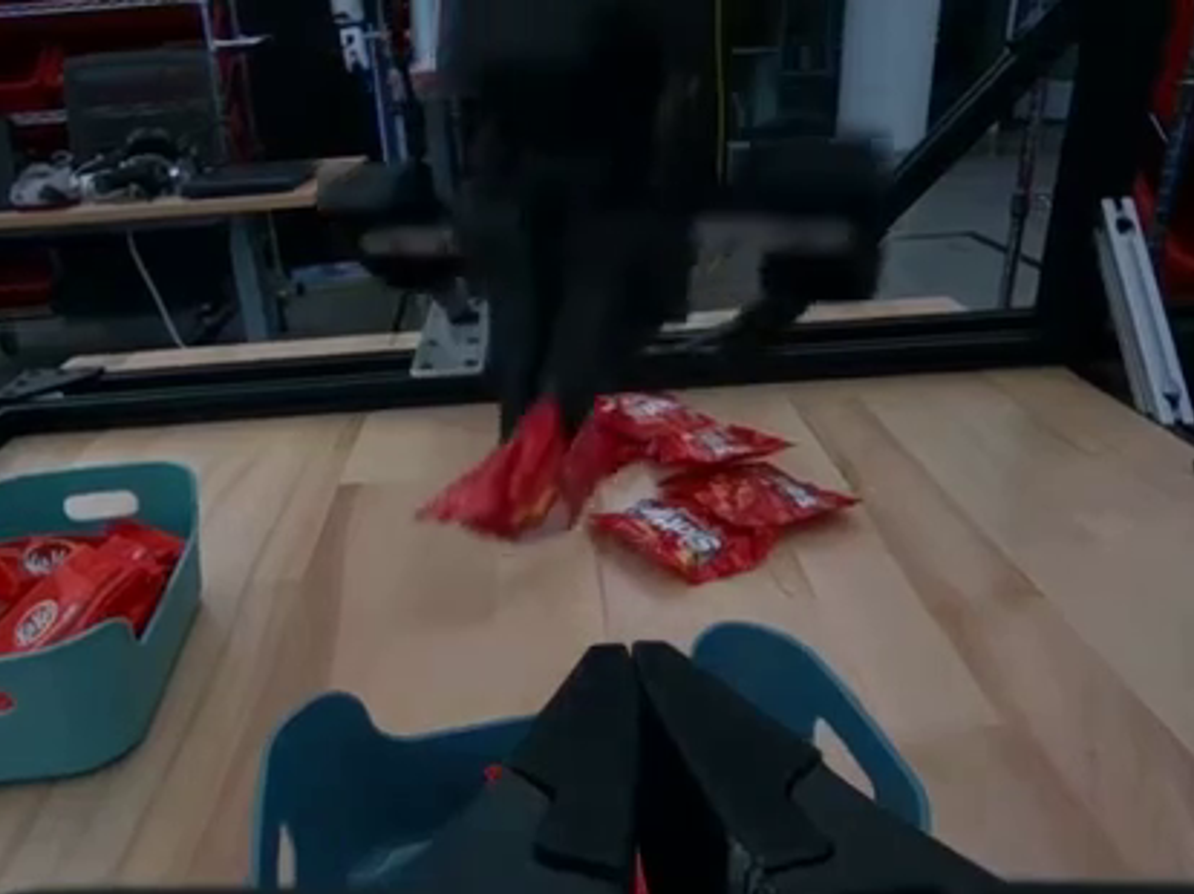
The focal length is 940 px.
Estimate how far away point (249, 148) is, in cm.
309.9
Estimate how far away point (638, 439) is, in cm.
53.2
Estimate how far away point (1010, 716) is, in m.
0.326
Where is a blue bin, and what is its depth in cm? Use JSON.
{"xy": [361, 791], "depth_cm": 27.4}
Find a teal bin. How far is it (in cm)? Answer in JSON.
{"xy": [85, 687], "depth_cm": 31.1}
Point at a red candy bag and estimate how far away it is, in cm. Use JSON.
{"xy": [745, 494], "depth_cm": 46.4}
